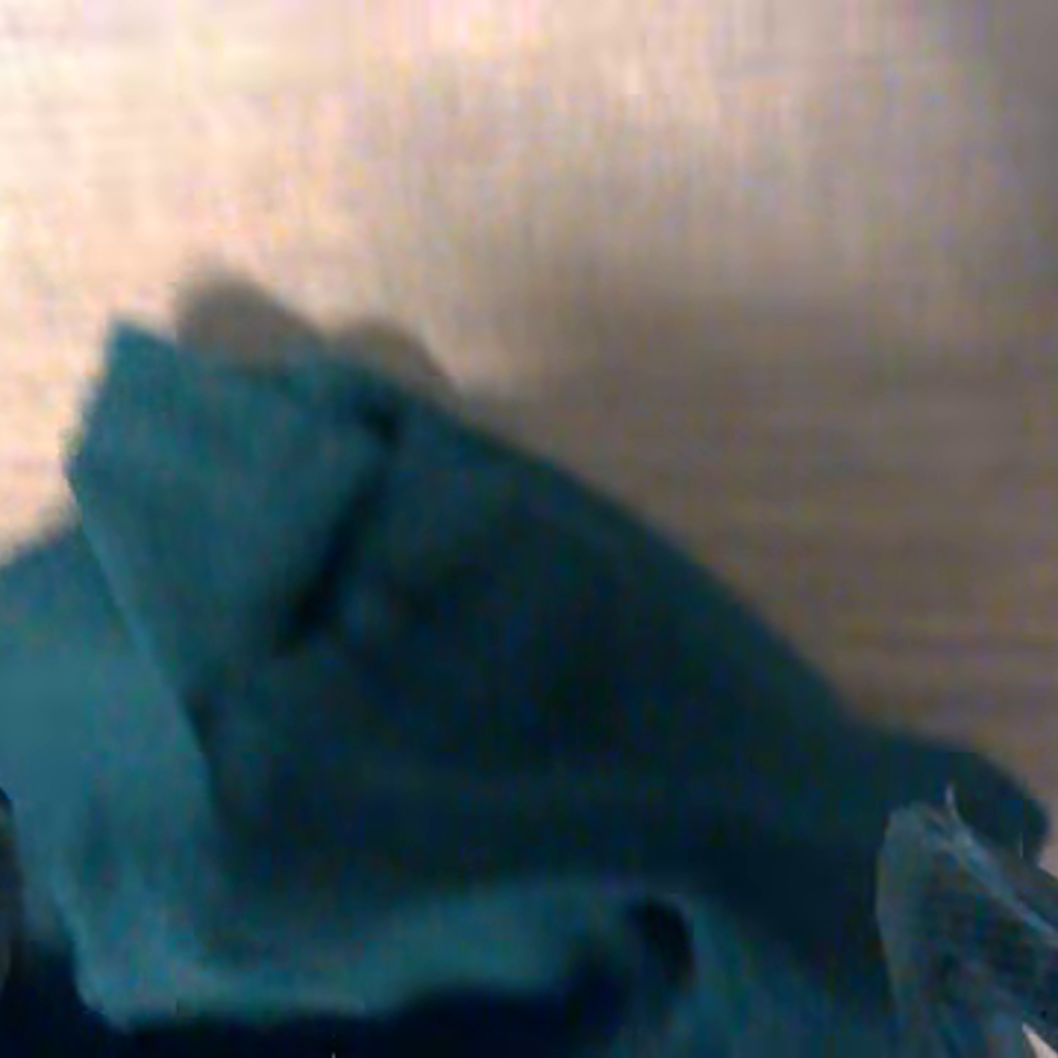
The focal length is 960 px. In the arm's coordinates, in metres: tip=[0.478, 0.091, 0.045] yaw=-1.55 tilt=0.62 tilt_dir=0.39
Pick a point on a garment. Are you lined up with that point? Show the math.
Garment: pixel (454, 803)
Spot straight below the gripper: (501, 830)
Gap right in the image ≈ -0.007 m
Gap up in the image ≈ 0.003 m
Image right, in the arm's axes = (cos(yaw), sin(yaw)) = (cos(-1.55), sin(-1.55)) = (0.021, -1.000)
Image up, in the arm's axes = (-sin(yaw), cos(yaw)) = (1.000, 0.021)
Move = gap right × image right + gap up × image up = -0.007 × (0.021, -1.000) + 0.003 × (1.000, 0.021) = (0.003, 0.007) m
Goal = tip + move = (0.478, 0.091) + (0.003, 0.007) = (0.481, 0.098) m
Distance to move = √(0.003² + 0.007²) = 0.008 m
Lined up (within 0.02 m)? 0.008 < 0.02, so yes
